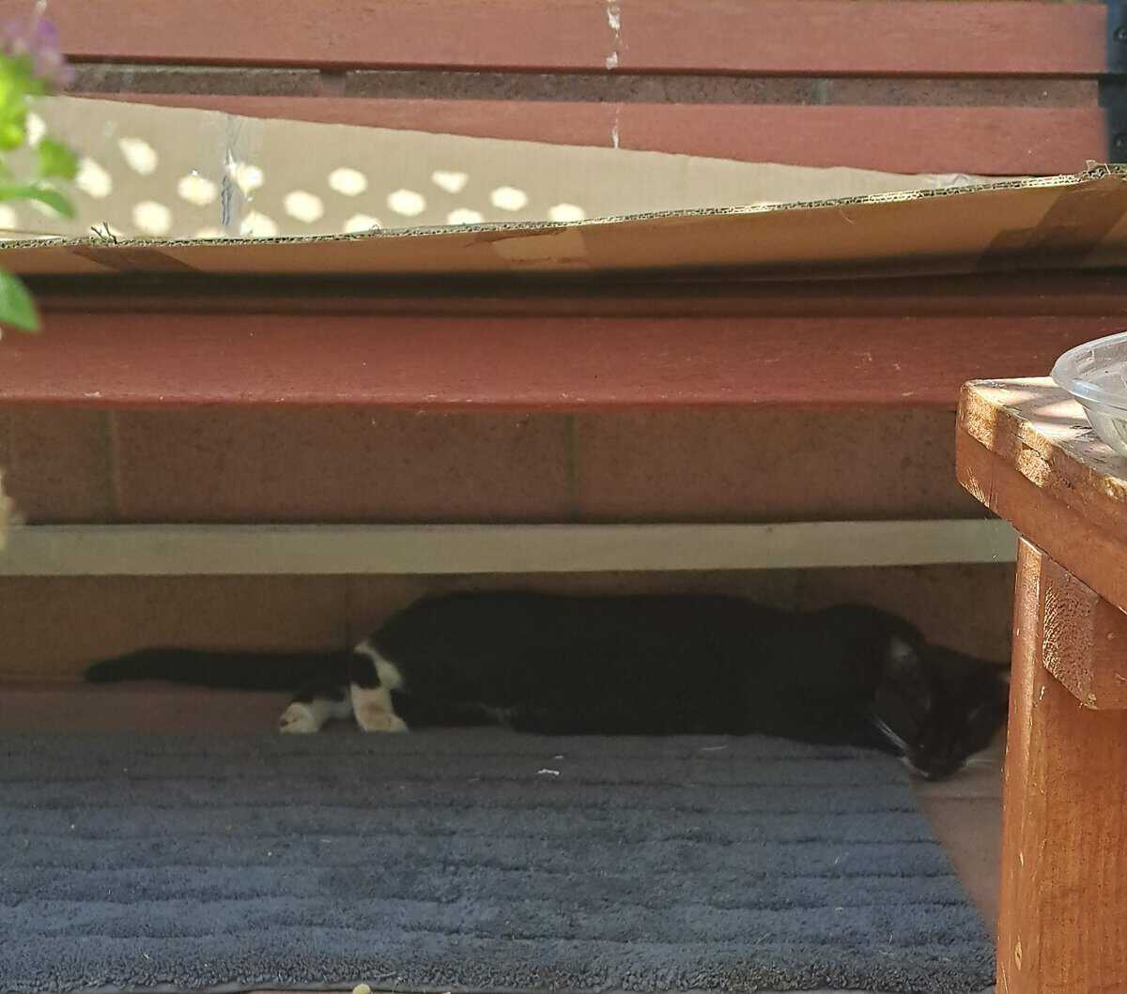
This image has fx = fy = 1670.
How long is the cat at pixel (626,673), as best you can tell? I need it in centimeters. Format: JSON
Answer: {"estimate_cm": 70}
